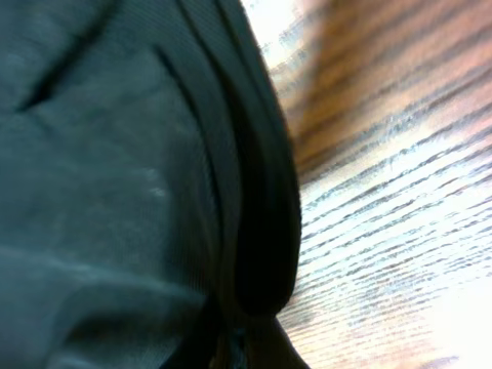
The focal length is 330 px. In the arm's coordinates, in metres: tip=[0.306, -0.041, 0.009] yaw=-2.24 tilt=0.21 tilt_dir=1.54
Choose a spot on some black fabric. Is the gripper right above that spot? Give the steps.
Black fabric: at (105, 200)
Where the gripper would land: (242, 268)
Offset right in the picture ≈ -0.045 m
Offset up in the picture ≈ 0.019 m
Picture right, in the arm's axes = (cos(yaw), sin(yaw)) = (cos(-2.24), sin(-2.24)) = (-0.620, -0.784)
Picture up, in the arm's axes = (-sin(yaw), cos(yaw)) = (0.784, -0.620)
Move = offset right · picture right + offset up · picture up = -0.045 · (-0.620, -0.784) + 0.019 · (0.784, -0.620) = (0.043, 0.024) m
New position = tip + move = (0.306, -0.041) + (0.043, 0.024) = (0.349, -0.017) m
Length of the move = √(0.043² + 0.024²) = 0.049 m
Lined up (within 0.02 m)? 0.049 ≥ 0.02, so no
